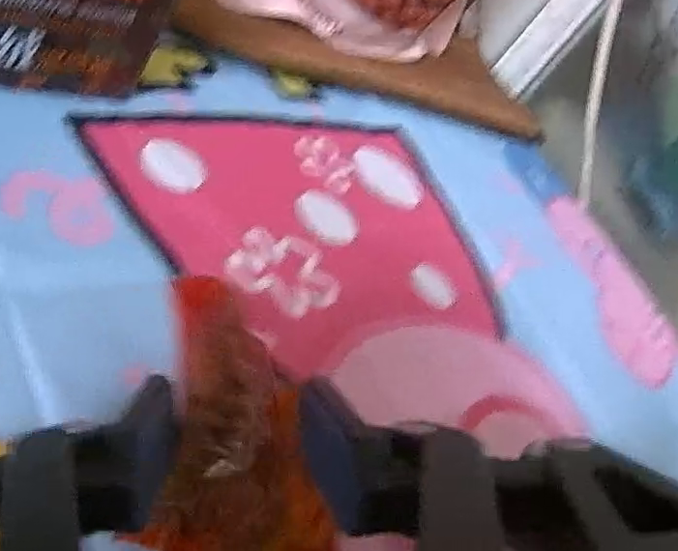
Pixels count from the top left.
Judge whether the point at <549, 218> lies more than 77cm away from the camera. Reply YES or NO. NO
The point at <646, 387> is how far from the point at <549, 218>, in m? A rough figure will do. about 0.13m
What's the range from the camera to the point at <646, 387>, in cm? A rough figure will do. about 39cm
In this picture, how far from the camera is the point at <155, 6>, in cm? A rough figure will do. about 24cm
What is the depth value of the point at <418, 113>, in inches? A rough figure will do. about 17in
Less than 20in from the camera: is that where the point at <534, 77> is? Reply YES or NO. NO
